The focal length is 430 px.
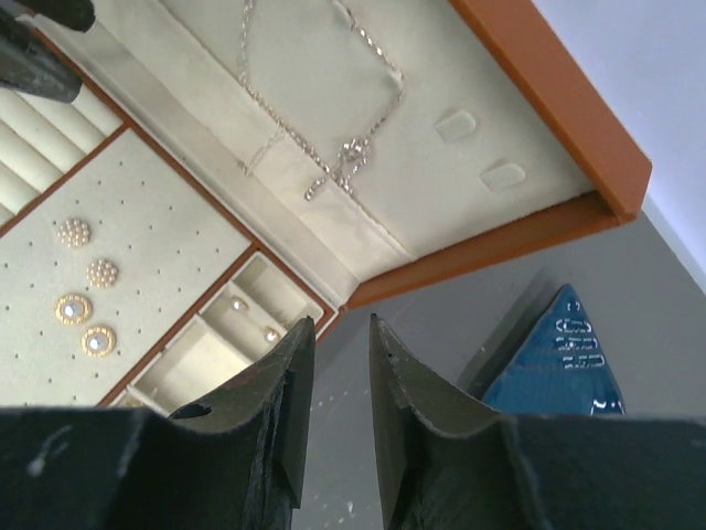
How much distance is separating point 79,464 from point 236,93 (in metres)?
0.202

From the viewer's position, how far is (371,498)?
1.081 feet

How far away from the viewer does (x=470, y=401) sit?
81 millimetres

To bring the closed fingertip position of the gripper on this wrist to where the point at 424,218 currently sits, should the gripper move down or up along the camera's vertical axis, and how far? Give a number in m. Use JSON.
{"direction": "up", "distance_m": 0.043}

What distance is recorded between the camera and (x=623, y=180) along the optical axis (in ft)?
0.411

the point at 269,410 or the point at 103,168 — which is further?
the point at 103,168

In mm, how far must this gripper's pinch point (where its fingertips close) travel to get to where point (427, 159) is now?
74

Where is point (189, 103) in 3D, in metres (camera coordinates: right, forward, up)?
(-0.087, 0.229, 0.088)

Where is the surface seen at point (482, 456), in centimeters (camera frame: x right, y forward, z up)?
(1.2, 4.1, -1.8)

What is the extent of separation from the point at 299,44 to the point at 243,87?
46mm

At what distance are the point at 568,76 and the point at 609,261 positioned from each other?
357 mm

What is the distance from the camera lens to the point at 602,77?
1.299 feet

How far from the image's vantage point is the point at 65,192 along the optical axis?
21.7 cm

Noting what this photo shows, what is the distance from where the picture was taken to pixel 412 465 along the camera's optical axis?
0.202ft

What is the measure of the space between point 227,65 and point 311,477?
274mm

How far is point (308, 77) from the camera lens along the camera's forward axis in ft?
0.577

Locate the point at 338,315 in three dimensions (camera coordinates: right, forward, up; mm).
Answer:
(-9, 263, -28)

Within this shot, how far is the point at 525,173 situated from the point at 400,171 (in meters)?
0.053

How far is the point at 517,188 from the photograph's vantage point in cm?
15.4

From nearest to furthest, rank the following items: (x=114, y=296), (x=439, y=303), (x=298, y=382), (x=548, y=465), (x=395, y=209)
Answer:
(x=548, y=465), (x=298, y=382), (x=395, y=209), (x=114, y=296), (x=439, y=303)

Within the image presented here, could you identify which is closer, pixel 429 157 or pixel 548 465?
pixel 548 465

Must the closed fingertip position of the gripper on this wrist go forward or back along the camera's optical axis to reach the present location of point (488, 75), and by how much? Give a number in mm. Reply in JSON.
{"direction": "back", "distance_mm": 19}

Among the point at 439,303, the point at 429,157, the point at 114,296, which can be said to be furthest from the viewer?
the point at 439,303

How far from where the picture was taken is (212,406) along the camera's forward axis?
0.246 ft

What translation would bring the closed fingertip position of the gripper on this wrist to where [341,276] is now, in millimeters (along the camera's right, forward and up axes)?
(-3, 115, 15)

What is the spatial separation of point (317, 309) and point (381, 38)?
6.18 inches
